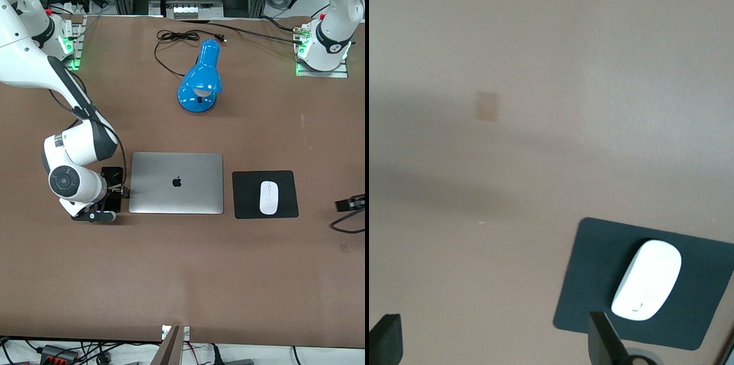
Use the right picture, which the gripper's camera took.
Q: Quick one: is the mouse at [648, 279] under 2.7 centimetres wide? (Y/N)
A: N
Q: i need the depth for the mouse at [648, 279]
A: ~37.5 centimetres
